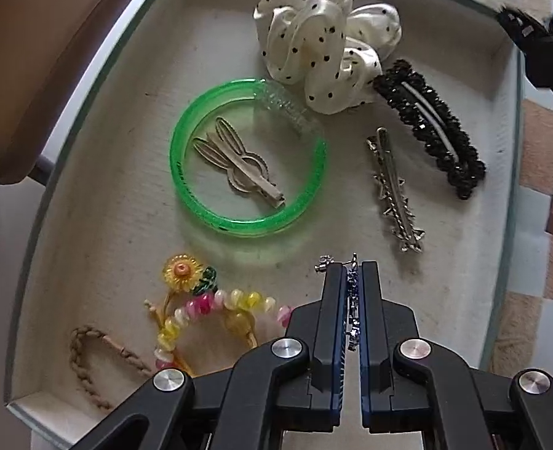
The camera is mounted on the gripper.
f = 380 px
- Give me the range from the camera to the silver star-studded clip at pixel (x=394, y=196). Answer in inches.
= 7.1
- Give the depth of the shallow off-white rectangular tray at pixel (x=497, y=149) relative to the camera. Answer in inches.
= 6.9
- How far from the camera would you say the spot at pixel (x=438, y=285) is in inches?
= 7.0
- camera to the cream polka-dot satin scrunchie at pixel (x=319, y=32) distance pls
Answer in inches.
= 5.5
